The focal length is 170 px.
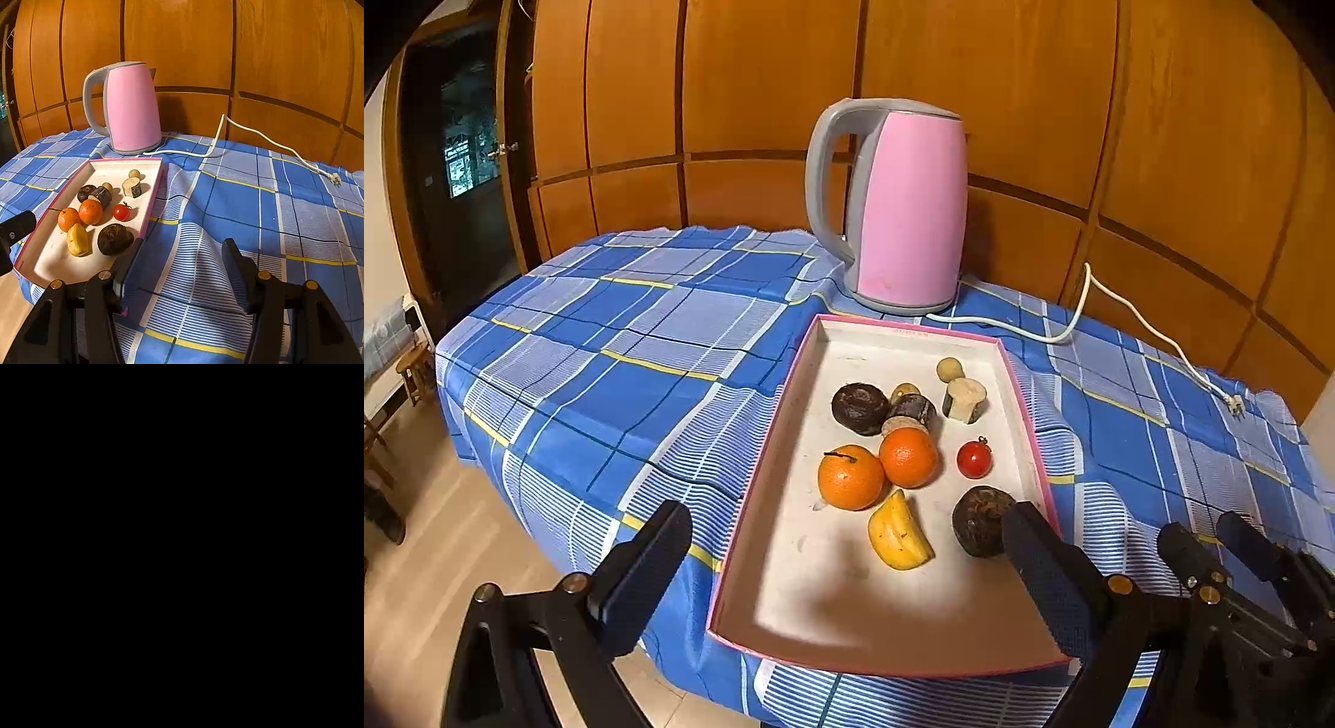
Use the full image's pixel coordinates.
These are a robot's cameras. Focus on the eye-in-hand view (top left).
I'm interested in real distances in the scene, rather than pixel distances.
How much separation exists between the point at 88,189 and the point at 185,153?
24.2cm

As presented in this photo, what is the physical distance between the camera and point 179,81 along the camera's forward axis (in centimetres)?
47.2

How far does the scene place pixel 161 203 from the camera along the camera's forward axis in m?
0.285

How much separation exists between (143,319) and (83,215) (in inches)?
6.59

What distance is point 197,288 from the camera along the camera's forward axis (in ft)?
0.537

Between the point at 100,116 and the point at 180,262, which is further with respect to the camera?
the point at 100,116

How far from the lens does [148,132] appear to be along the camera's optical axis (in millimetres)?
416

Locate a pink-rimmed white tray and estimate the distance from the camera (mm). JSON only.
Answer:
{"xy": [157, 179], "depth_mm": 300}

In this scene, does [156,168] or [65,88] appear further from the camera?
[65,88]

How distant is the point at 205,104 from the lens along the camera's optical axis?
19.32 inches

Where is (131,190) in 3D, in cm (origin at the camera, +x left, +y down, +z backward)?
(8.6, 1.5, -28.4)

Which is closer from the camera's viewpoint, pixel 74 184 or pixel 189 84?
pixel 74 184

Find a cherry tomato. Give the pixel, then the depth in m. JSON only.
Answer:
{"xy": [121, 212], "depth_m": 0.239}

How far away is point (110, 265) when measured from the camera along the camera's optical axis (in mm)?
187

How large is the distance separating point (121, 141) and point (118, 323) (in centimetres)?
39.0

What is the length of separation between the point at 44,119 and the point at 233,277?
1161 millimetres

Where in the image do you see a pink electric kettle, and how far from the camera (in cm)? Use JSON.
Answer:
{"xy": [131, 109], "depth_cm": 36.9}

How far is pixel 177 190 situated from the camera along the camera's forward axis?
0.942 feet

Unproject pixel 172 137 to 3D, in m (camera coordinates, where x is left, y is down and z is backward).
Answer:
(0.028, -0.136, -0.507)

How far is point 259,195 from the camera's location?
1.023 feet
